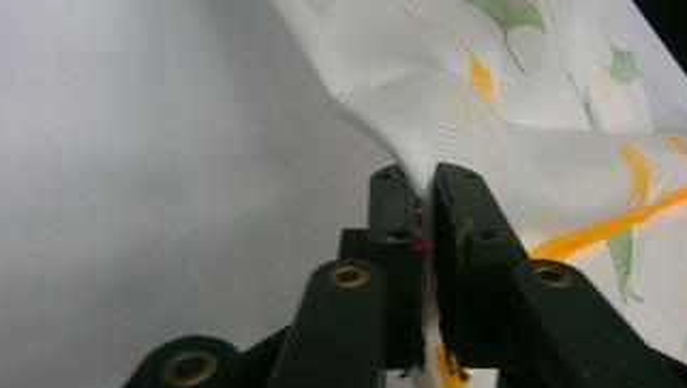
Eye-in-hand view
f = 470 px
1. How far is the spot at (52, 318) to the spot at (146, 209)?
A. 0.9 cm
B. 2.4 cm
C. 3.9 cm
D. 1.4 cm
C. 3.9 cm
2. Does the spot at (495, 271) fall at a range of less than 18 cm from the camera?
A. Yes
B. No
A. Yes
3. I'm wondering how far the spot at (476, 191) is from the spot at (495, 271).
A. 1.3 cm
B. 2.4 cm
B. 2.4 cm
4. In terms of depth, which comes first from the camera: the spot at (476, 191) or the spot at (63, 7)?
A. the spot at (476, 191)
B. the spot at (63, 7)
A. the spot at (476, 191)
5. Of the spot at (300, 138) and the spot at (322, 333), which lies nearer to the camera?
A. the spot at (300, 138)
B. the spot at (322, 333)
B. the spot at (322, 333)
